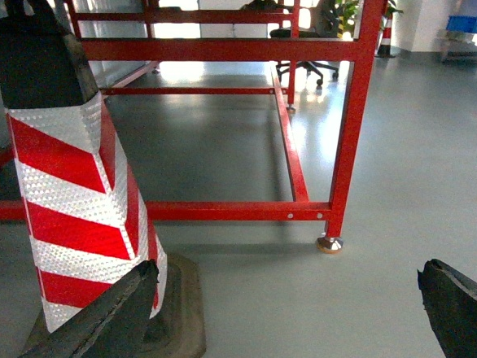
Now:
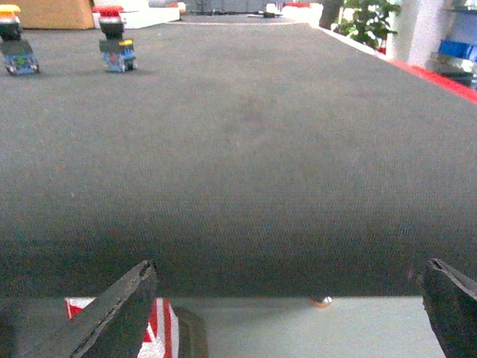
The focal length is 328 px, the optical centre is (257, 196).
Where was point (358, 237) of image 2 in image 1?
out of view
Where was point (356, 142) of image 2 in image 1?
out of view
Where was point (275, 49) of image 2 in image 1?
out of view
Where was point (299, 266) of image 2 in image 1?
out of view
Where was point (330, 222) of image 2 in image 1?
out of view
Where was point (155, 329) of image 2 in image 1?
[130, 244]
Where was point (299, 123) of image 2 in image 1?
out of view
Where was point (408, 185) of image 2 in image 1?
out of view
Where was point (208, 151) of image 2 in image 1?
out of view
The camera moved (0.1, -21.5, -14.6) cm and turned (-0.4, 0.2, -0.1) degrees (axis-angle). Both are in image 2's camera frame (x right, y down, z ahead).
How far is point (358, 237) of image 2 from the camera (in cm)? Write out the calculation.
In image 1: out of view, so can't triangulate
Depth ~ 19.0 cm
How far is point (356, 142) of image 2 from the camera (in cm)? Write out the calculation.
In image 1: out of view, so can't triangulate
Depth ~ 26.0 cm
